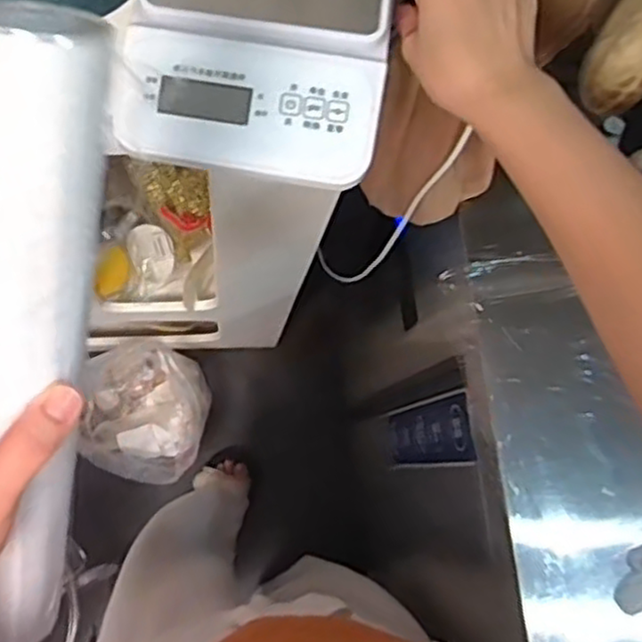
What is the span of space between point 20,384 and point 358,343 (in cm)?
106.0

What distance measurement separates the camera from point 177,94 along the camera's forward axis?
15.95 inches

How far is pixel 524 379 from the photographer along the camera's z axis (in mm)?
673

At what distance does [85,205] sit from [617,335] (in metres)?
0.26

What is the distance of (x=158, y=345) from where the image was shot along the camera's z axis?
1385 mm

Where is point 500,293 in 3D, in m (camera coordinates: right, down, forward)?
(0.154, -0.029, 0.655)

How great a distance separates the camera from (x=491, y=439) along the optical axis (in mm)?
660

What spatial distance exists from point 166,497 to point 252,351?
32.1cm

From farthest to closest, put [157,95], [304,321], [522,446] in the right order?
1. [304,321]
2. [522,446]
3. [157,95]

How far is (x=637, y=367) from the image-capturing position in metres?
0.36

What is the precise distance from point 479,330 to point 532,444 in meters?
0.10

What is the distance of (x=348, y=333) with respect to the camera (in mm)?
1320

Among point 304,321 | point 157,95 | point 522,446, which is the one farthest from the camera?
point 304,321

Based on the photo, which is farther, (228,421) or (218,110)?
(228,421)

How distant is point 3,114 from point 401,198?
0.52 metres

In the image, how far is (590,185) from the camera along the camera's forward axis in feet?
1.19

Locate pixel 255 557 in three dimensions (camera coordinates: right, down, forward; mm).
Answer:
(-140, 456, 1463)

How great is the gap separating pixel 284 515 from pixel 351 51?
1.17 metres

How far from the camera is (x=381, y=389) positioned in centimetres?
131.3

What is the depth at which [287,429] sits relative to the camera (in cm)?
143.4

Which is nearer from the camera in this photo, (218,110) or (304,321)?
(218,110)

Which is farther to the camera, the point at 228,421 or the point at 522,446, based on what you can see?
the point at 228,421

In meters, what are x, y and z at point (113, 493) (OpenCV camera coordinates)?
(-0.403, 0.324, 1.367)
